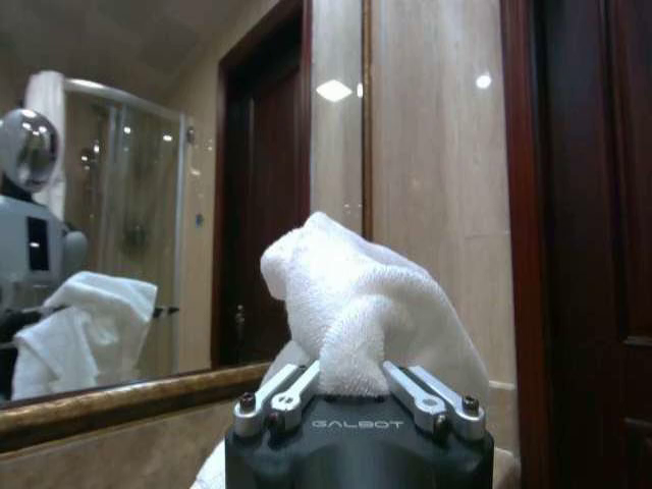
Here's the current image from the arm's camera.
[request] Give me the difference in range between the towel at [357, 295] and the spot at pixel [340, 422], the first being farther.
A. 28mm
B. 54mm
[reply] B. 54mm
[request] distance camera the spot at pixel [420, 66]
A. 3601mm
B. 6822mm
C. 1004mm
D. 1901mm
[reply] C. 1004mm
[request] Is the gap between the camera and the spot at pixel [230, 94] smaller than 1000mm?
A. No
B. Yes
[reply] A. No
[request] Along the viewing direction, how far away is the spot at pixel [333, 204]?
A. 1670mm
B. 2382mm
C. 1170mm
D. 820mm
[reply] C. 1170mm
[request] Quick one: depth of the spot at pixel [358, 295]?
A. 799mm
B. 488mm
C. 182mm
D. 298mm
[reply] C. 182mm
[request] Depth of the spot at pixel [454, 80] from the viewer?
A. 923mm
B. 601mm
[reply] A. 923mm
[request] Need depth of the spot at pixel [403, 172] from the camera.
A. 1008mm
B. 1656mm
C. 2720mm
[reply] A. 1008mm
